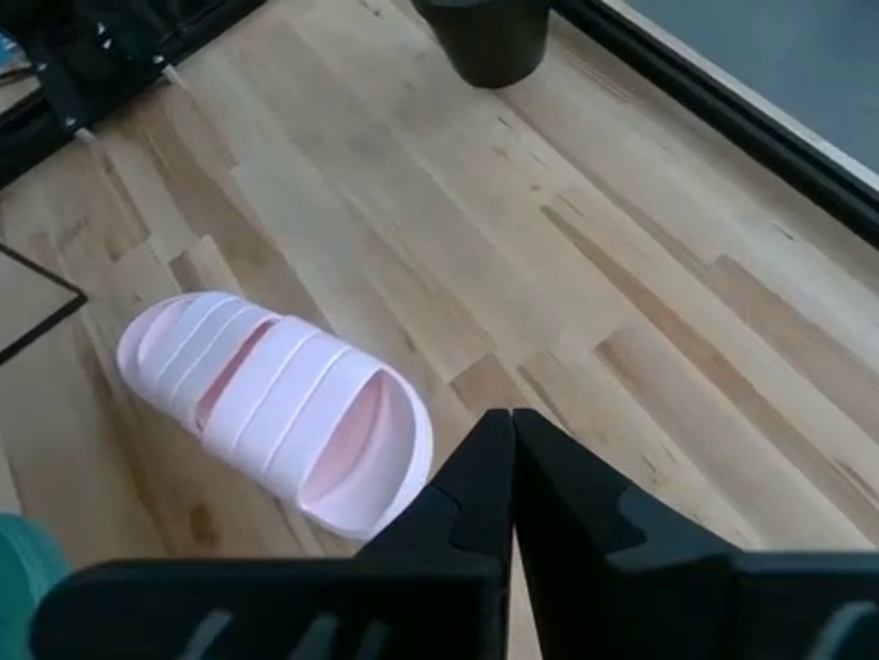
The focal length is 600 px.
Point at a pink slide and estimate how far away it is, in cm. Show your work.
Location: (295, 406)
Edge pixels: (236, 467), (322, 333)
Size in the image = √((322 − 236)² + (467 − 333)²) = 159 px
Physical size ≈ 9.1 cm
Distance from the camera = focal length × physical size ÷ size in the image = 600 × 9.1 ÷ 159 = 34.3 cm
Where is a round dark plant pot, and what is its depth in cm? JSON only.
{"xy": [491, 30], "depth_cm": 45.5}
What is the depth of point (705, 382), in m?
0.385
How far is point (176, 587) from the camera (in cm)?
3.5
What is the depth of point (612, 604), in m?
0.056
